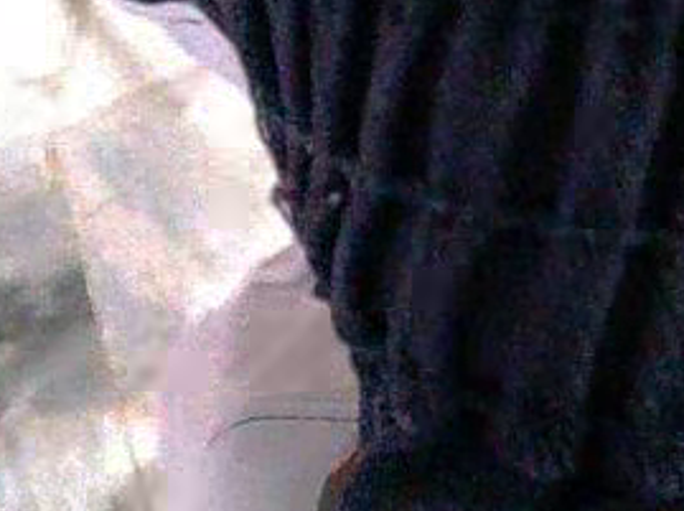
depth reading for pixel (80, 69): 92.7 centimetres
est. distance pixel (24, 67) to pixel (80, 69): 5.1 centimetres
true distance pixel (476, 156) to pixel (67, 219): 83.3 centimetres
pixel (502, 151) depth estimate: 6.0 centimetres
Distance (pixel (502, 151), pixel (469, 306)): 1.0 centimetres
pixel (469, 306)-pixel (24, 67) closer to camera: Pixel (469, 306)
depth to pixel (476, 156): 6.0 centimetres
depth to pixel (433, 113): 6.1 centimetres
